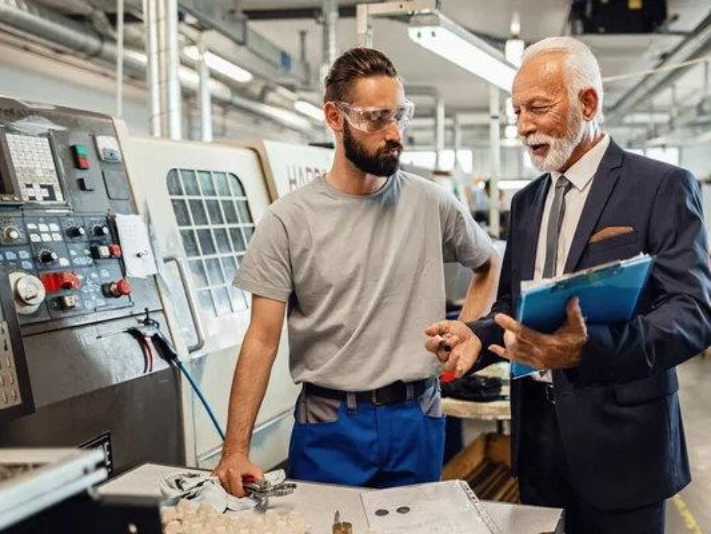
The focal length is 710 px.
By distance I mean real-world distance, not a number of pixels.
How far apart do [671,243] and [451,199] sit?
1.87ft

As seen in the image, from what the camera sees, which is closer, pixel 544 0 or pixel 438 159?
pixel 544 0

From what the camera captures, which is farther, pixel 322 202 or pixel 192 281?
pixel 192 281

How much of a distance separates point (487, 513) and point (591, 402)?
32 cm

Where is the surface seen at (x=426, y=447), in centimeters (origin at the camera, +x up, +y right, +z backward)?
(-39, 15, -155)

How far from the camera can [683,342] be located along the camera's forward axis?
1157 mm

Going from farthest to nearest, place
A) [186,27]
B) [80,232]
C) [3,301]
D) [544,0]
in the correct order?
1. [544,0]
2. [186,27]
3. [80,232]
4. [3,301]

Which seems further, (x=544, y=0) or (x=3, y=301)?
(x=544, y=0)

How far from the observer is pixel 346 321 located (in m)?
1.53

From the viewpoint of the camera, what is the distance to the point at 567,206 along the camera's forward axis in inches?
55.1

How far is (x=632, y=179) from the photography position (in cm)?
130

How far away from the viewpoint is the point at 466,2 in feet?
19.8

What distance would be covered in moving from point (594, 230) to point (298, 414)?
2.48 ft

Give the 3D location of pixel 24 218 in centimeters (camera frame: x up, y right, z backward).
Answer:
(10, -66, -140)

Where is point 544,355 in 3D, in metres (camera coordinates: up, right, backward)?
(-0.13, 0.28, -1.05)

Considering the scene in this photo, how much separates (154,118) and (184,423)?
1.22 m

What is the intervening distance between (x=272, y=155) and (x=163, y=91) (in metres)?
0.45

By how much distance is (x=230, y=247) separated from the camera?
225 centimetres

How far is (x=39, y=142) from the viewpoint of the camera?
4.87 ft

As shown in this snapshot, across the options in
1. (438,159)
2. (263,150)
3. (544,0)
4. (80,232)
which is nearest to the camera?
(80,232)

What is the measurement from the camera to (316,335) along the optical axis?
1.55m

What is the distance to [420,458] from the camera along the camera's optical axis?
1.53 metres

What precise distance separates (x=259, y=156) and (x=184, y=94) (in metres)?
5.56
